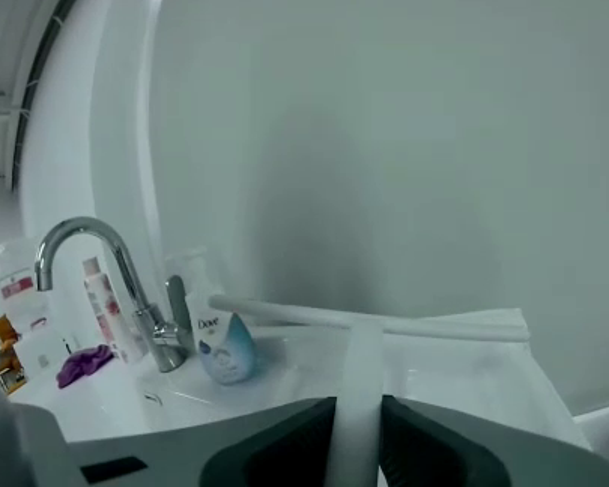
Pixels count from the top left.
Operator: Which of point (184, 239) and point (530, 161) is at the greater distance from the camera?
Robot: point (184, 239)
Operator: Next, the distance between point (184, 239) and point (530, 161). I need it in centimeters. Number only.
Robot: 70.1
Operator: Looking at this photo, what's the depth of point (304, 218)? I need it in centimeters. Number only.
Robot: 40.0
